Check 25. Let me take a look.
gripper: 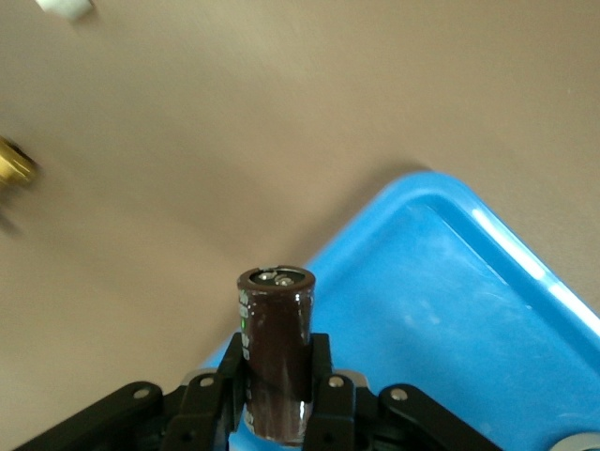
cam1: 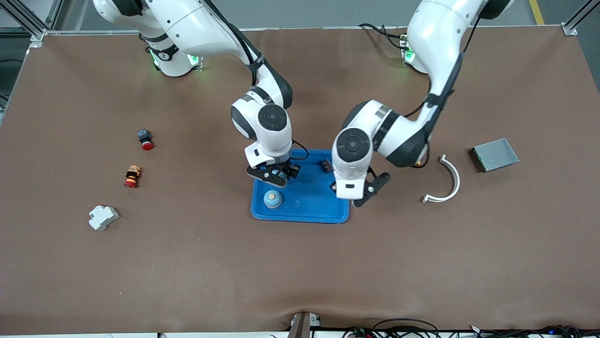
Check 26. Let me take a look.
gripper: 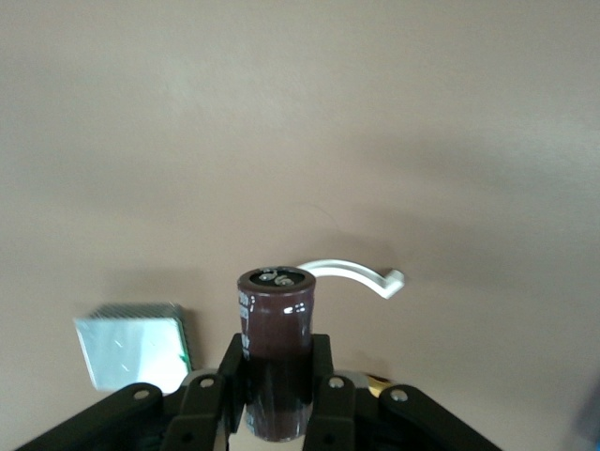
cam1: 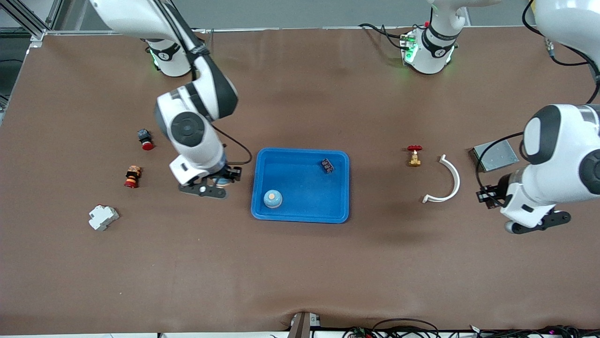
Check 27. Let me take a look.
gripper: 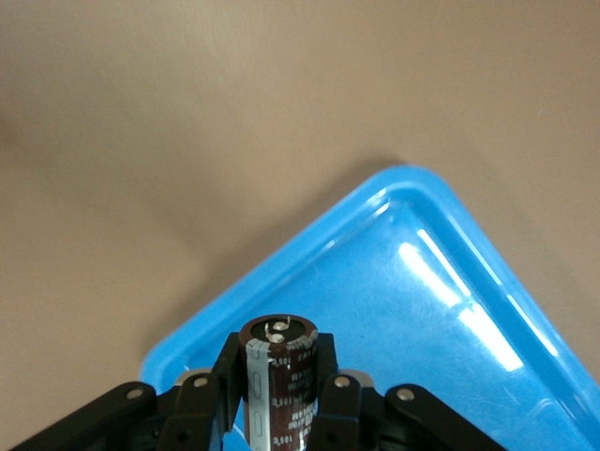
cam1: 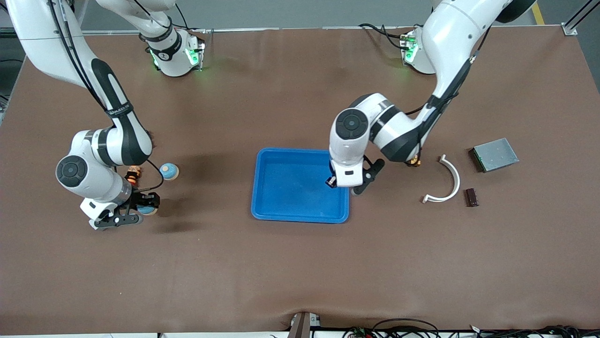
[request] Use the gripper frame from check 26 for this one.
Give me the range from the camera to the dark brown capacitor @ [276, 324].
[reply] around 0.128m
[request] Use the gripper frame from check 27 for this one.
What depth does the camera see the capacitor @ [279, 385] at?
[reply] around 0.128m
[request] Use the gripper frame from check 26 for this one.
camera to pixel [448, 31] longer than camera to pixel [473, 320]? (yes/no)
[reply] no
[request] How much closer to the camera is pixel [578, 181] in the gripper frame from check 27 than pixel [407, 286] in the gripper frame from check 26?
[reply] 0.135m
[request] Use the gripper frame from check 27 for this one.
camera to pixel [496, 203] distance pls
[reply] around 0.268m
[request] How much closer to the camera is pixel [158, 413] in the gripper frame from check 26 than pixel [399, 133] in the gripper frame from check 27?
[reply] 0.155m
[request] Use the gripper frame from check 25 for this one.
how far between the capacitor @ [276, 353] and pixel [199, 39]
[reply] around 0.247m
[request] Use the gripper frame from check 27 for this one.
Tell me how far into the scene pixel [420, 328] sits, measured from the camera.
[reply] around 0.277m
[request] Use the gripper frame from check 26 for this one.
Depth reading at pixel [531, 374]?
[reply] around 0.408m
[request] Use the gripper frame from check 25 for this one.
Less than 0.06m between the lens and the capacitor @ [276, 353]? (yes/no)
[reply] no
